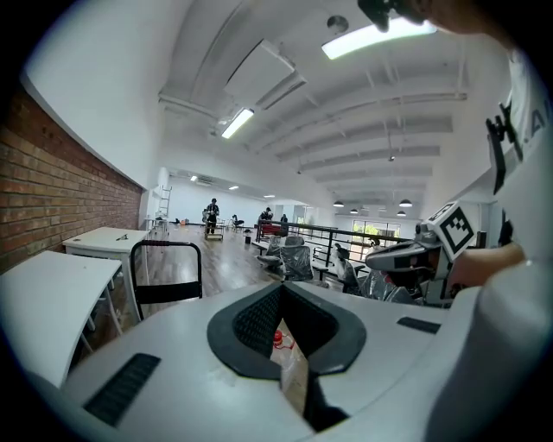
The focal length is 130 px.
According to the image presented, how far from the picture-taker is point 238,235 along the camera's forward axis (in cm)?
562.4

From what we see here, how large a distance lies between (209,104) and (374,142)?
4.374 meters

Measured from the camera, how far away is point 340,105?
1.927 m

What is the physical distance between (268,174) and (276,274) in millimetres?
3645

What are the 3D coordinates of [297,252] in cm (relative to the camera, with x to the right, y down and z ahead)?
(30.7, 53.7, 205.0)

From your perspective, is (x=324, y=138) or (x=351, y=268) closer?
(x=351, y=268)

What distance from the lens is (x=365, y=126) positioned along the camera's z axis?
2.475 metres

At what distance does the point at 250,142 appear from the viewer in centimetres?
370.5

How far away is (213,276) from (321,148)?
4.311 meters

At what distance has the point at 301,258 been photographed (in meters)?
2.018

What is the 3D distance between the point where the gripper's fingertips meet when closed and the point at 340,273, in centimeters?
189.9

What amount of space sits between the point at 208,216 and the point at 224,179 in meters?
1.648

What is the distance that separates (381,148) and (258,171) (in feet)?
13.738

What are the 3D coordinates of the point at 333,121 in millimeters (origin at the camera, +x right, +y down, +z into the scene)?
(1192, -2150, 2340)

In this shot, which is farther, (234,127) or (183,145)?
(183,145)

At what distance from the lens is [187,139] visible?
2.827 metres

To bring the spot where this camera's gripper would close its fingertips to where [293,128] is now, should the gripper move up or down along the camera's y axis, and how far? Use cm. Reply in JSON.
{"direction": "up", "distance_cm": 235.5}

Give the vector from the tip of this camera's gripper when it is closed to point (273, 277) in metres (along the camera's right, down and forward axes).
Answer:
(-0.102, 1.035, 2.196)

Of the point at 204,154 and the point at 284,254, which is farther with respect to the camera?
the point at 204,154

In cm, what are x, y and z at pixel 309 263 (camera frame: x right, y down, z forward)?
(50.4, 72.1, 201.6)

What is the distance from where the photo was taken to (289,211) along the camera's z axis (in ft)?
17.988

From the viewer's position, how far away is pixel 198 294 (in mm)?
849

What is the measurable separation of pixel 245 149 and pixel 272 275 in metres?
3.972

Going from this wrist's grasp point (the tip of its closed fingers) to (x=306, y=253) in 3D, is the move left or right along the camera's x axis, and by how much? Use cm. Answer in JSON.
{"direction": "right", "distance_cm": 44.9}

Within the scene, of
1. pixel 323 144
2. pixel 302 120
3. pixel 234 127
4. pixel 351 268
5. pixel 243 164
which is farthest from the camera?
pixel 243 164

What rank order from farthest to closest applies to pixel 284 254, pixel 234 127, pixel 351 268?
pixel 234 127
pixel 284 254
pixel 351 268

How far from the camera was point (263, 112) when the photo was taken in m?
2.457
